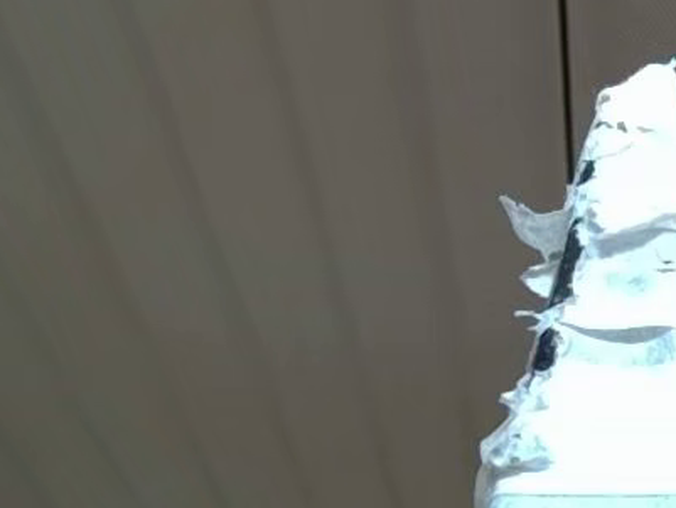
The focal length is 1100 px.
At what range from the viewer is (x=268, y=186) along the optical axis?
0.431 m

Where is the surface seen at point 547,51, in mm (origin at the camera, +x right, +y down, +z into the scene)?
(71, -69, 364)

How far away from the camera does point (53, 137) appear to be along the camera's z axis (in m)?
0.426

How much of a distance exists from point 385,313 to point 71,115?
0.490 feet

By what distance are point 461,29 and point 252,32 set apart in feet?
0.228

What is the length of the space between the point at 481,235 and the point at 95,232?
15.1 centimetres

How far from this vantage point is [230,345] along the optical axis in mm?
507

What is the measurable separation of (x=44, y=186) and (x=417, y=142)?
144 millimetres

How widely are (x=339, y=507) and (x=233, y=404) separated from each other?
0.102 metres

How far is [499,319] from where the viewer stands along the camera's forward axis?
0.474 m

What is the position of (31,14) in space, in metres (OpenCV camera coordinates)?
(-0.097, -0.079, 0.385)

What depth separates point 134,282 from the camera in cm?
48.2

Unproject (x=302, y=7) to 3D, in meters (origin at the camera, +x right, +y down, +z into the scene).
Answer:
(-0.010, -0.081, 0.366)

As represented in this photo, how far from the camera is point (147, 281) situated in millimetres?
481

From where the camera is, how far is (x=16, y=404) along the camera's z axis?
561mm

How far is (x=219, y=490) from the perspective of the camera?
603 millimetres

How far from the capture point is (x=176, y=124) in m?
0.413

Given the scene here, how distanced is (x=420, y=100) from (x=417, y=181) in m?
0.039
